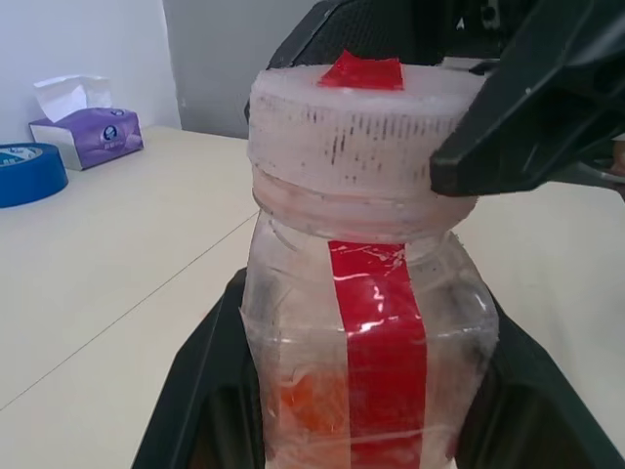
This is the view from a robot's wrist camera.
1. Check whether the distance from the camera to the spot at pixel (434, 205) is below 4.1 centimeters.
no
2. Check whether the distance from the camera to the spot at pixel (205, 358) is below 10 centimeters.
yes
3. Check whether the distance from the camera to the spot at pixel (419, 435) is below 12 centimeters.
yes
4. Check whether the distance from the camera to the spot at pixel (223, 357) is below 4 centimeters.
no
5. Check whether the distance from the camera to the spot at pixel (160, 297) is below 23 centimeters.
no
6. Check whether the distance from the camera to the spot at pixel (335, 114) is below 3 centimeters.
no
